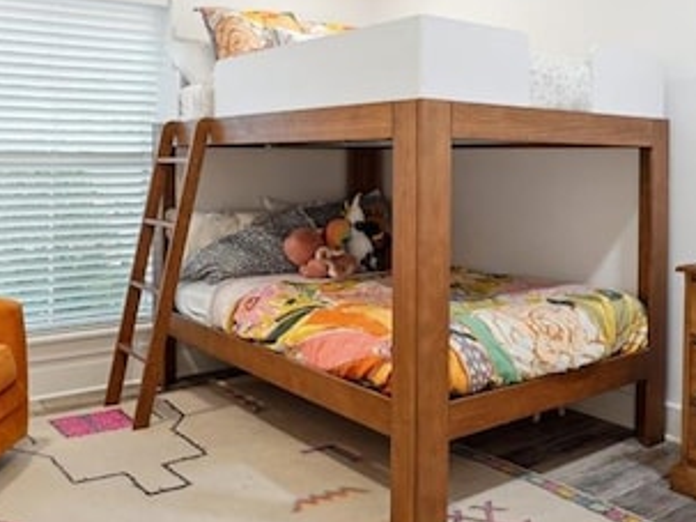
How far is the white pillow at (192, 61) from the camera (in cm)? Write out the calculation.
Edges: (182, 38), (182, 86)
Actual span ≈ 26.0 cm
Span in pixels = 86 - 38 = 48 px
Focal length ≈ 760 px
Depth = focal length · actual span / span in pixels = 760 · 26.0 / 48 = 411.7 cm
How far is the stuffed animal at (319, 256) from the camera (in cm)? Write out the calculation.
Edges: (291, 231), (344, 277)
Actual span ≈ 36.4 cm
Span in pixels = √((344 - 291)² + (277 - 231)²) = 70 px
Depth = focal length · actual span / span in pixels = 760 · 36.4 / 70 = 395.2 cm
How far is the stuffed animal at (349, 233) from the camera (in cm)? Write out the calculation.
Edges: (347, 201), (361, 265)
Actual span ≈ 35.0 cm
Span in pixels = √((361 - 347)² + (265 - 201)²) = 66 px
Depth = focal length · actual span / span in pixels = 760 · 35.0 / 66 = 403.0 cm
